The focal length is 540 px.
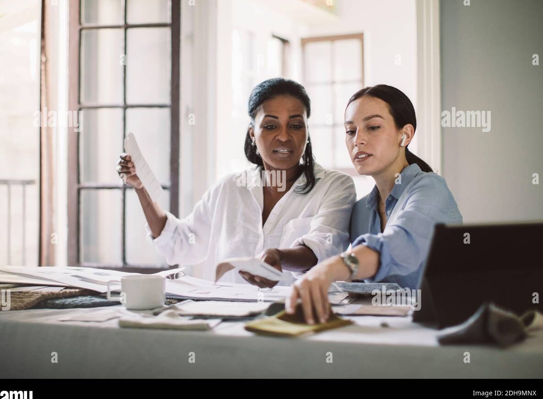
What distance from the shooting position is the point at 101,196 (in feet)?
10.8

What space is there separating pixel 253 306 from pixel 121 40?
244 centimetres

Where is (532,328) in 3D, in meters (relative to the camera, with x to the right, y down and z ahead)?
(0.45, 0.22, 0.94)

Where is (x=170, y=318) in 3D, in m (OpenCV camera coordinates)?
(-0.20, 0.23, 1.06)

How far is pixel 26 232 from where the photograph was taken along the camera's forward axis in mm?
3952

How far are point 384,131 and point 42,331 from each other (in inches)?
40.4

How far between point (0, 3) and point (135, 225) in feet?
5.34

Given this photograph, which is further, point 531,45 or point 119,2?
point 119,2

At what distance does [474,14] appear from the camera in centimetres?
252

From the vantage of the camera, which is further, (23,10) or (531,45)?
(23,10)

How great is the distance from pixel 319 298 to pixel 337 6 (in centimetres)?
524

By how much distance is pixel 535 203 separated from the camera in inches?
95.1

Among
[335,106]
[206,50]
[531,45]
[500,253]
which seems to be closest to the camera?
[500,253]

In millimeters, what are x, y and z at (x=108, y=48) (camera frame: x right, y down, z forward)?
(-980, -905, 3244)

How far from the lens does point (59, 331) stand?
3.38ft

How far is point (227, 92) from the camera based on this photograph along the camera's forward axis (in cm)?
347

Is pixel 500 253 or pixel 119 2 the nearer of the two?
pixel 500 253

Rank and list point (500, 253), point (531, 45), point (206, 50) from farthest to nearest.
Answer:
point (206, 50)
point (531, 45)
point (500, 253)

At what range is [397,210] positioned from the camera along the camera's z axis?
1442 mm

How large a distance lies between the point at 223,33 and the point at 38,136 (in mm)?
1320

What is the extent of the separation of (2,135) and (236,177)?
7.62ft

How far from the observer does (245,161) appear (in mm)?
4185

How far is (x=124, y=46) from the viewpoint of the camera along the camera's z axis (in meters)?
3.11
